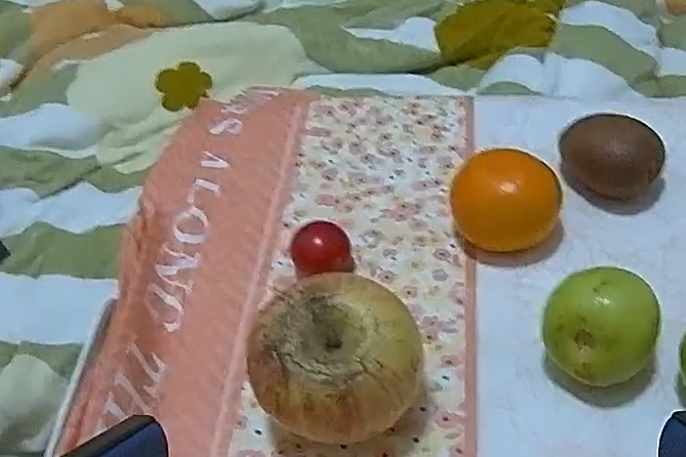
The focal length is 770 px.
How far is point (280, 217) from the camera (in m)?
0.432
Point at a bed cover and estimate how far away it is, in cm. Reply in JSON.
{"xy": [53, 31], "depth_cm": 91.3}
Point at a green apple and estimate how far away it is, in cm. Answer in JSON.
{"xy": [600, 322], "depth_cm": 31.6}
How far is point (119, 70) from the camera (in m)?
0.832
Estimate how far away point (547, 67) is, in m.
0.785
